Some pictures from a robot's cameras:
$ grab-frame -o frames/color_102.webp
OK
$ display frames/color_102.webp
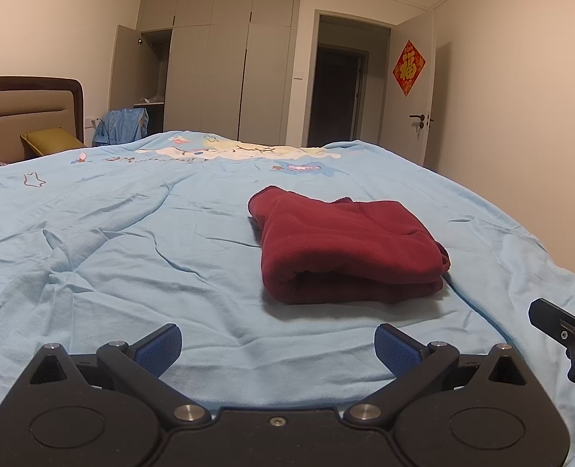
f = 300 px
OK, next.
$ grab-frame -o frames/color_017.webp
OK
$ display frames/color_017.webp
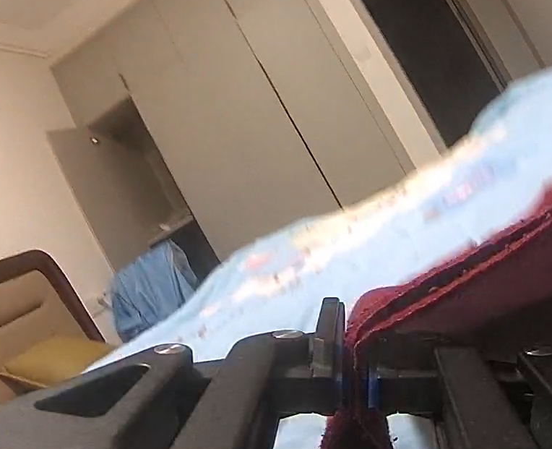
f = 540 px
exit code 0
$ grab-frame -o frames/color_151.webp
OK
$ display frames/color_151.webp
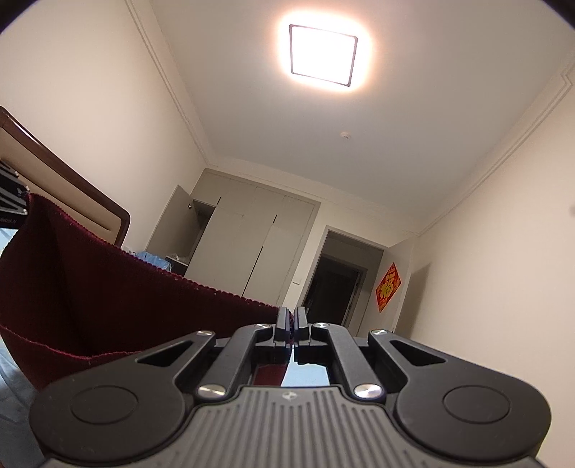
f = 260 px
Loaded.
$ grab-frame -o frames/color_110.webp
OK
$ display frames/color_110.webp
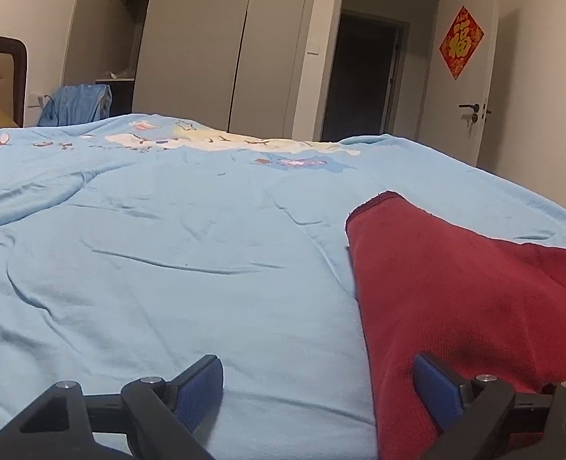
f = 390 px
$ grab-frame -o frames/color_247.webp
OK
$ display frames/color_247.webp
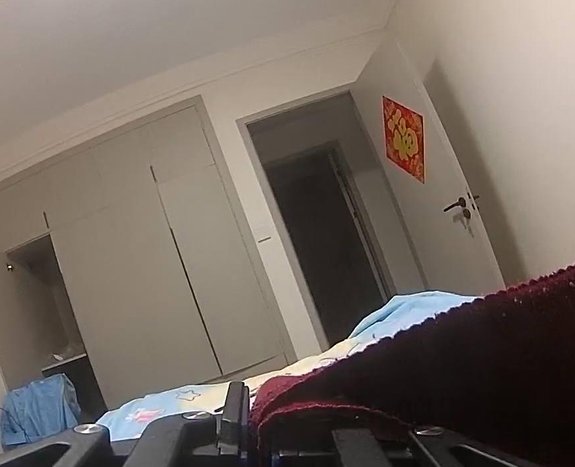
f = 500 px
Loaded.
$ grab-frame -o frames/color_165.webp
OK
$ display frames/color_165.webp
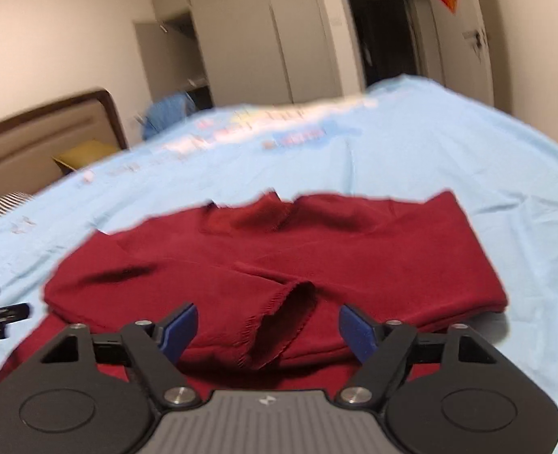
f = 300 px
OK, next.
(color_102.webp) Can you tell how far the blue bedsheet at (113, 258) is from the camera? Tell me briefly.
About 0.28 metres.
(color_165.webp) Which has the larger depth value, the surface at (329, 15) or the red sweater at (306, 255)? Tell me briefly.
Farther: the surface at (329, 15)
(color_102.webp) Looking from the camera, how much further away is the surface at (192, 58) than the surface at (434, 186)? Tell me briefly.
Estimated 1.68 metres.
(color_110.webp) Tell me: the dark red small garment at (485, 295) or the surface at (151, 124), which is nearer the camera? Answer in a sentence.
Pretty sure it's the dark red small garment at (485, 295).
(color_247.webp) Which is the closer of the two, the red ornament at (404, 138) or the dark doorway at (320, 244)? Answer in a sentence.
That would be the red ornament.
